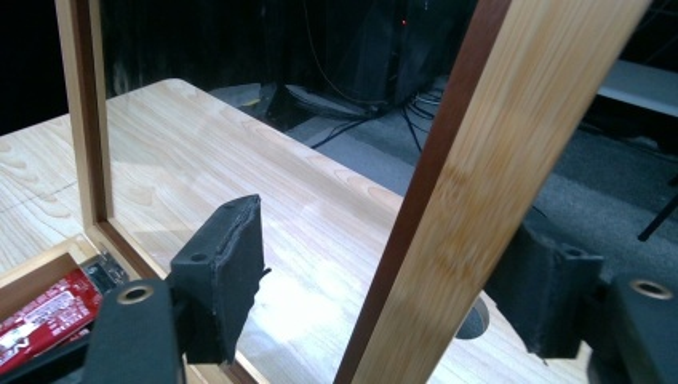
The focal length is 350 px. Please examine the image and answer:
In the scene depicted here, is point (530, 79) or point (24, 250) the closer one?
point (530, 79)

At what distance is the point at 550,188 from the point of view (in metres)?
1.371

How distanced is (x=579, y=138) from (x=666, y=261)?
708 millimetres

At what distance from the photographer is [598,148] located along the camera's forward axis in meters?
1.580

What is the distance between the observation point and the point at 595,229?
1.212 m

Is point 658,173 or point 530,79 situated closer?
point 530,79

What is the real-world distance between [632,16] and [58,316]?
0.928ft

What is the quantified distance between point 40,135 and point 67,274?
32.1 centimetres

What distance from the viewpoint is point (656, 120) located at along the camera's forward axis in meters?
1.572

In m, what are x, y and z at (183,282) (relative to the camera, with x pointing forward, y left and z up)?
(0.072, 0.033, -0.019)

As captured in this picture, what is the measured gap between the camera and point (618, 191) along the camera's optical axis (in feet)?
4.478

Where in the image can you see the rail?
(496, 144)

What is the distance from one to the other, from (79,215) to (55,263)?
0.148m

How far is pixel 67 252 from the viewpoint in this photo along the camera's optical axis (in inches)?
8.78

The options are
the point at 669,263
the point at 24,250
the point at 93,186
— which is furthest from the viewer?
the point at 669,263

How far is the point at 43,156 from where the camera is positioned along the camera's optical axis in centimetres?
41.0

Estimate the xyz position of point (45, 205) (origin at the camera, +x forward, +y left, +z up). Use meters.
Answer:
(0.352, 0.299, -0.014)

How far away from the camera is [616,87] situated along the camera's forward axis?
140.8 centimetres
